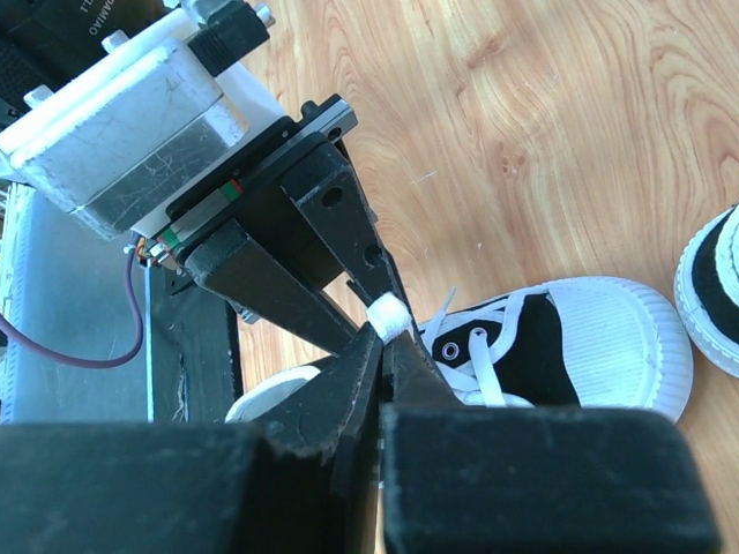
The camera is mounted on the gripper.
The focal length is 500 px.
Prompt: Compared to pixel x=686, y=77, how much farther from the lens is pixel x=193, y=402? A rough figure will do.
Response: 21 centimetres

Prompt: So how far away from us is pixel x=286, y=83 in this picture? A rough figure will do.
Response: 48 centimetres

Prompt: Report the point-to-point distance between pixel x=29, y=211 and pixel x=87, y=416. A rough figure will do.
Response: 46 centimetres

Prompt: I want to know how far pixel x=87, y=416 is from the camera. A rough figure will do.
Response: 58 centimetres

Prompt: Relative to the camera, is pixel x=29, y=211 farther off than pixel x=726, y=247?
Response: Yes

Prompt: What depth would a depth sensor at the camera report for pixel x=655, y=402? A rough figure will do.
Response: 20 centimetres

